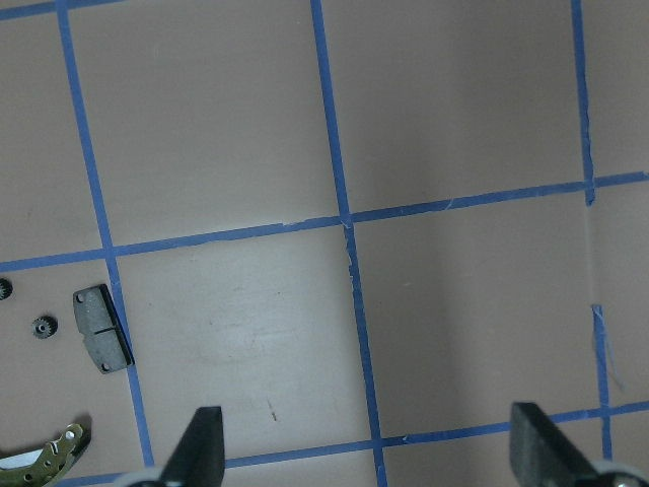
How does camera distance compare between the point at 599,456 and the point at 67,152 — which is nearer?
the point at 67,152

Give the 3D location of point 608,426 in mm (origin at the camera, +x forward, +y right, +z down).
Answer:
(492, 295, 194)

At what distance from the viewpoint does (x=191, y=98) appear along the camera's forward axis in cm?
45.0

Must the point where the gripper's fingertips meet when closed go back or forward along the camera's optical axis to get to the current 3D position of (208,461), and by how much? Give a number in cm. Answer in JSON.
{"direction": "back", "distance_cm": 3.3}

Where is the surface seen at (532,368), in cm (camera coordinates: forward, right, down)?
(48.5, 21.1, 13.1)

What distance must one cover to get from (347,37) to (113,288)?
0.337 metres

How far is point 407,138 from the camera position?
45.6cm

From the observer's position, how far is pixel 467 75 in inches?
17.68

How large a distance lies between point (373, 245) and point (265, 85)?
0.612ft

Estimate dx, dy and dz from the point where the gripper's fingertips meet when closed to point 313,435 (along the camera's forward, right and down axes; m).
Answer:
(0.331, -0.028, 0.144)

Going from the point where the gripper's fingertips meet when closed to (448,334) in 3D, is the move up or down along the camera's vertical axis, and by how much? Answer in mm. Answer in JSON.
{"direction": "down", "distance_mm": 35}

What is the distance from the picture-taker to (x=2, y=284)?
0.462m

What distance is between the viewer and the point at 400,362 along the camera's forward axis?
48.2 cm

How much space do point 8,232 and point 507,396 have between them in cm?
53.2

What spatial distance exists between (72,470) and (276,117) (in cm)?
42.6

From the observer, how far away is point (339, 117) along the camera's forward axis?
0.453m

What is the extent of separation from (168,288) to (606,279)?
0.443 metres

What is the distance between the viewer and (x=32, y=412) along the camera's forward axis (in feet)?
1.595

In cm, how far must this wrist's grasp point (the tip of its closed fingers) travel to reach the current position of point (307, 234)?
31.5

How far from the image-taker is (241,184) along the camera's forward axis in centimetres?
46.0

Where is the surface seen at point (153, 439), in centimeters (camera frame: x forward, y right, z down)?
(49.1, -18.4, 20.7)

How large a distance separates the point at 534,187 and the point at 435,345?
18.6 cm

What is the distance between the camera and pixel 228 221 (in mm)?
464

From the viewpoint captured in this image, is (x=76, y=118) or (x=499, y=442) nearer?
(x=76, y=118)
